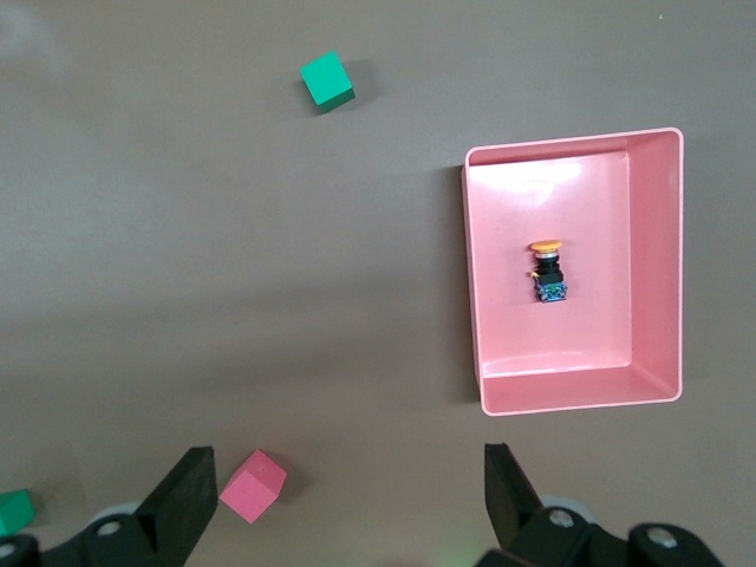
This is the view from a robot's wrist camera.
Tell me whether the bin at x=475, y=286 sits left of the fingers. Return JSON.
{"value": false}
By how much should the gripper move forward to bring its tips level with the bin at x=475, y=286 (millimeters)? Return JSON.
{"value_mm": 380}
